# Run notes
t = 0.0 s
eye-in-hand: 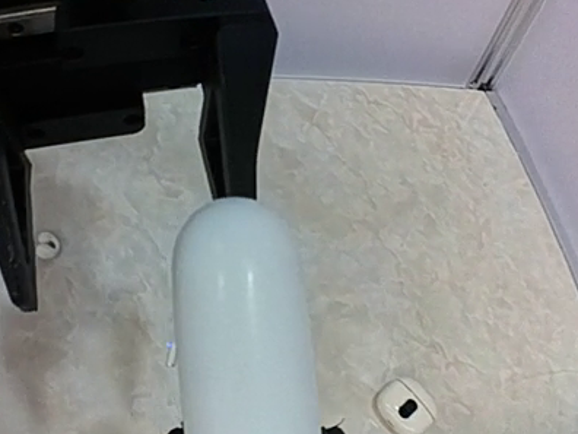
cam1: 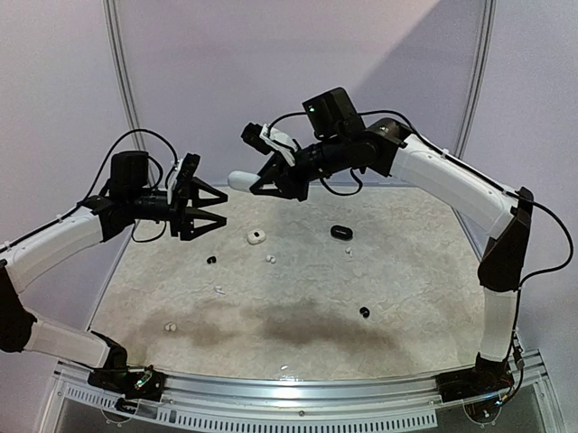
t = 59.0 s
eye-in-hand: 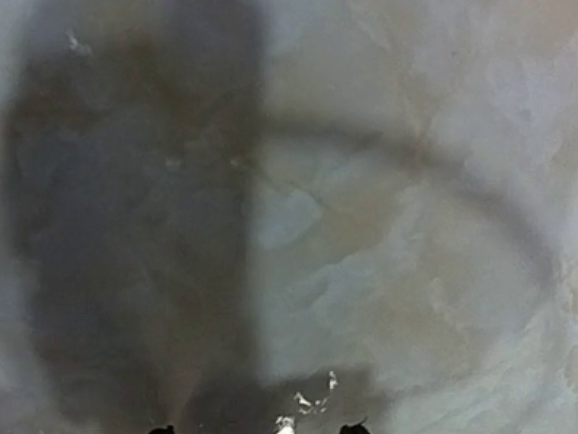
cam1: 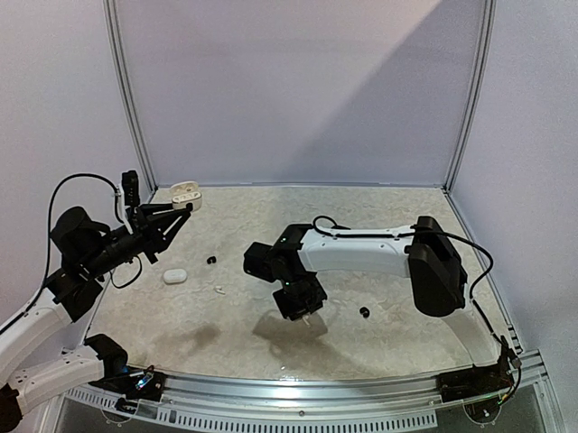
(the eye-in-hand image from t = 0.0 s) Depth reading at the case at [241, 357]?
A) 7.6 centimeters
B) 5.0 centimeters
A)
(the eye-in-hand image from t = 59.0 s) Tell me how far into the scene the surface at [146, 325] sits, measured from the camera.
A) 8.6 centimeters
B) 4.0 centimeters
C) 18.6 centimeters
A)
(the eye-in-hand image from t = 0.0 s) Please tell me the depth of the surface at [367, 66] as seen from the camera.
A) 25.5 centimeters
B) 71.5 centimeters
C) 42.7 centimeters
B)
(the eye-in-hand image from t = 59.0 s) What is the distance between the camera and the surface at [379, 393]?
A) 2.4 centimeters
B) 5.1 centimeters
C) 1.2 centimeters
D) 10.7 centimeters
D)
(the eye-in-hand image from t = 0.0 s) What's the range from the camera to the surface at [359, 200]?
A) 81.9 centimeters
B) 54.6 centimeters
B)
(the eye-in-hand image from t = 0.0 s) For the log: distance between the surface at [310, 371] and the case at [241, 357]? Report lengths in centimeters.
1.3 centimeters
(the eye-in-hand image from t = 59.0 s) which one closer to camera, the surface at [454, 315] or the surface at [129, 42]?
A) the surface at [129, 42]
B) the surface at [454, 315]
A)
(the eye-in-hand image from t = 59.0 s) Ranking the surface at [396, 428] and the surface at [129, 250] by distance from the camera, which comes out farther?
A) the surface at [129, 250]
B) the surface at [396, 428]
B)
